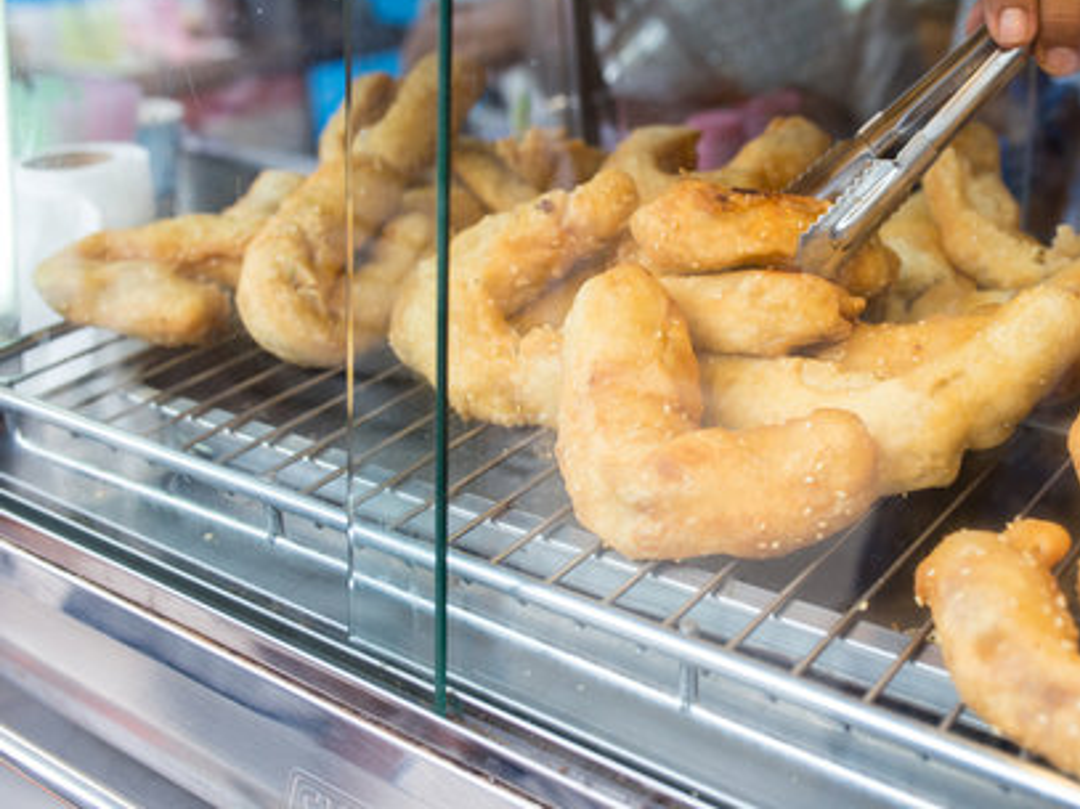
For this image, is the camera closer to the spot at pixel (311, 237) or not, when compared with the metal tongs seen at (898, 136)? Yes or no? No.
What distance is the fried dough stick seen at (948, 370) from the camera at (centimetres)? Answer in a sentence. Measured from the camera, the fried dough stick seen at (948, 370) is 60.3 centimetres away.
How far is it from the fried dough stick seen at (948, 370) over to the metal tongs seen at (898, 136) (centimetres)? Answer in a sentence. The estimated distance from the metal tongs seen at (898, 136) to the fried dough stick seen at (948, 370) is 8.3 centimetres.
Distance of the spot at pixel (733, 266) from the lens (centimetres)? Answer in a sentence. The distance from the camera to the spot at pixel (733, 266) is 62.3 centimetres.
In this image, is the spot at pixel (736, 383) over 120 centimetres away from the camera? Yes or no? No.
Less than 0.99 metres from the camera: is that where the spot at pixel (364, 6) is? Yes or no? Yes.
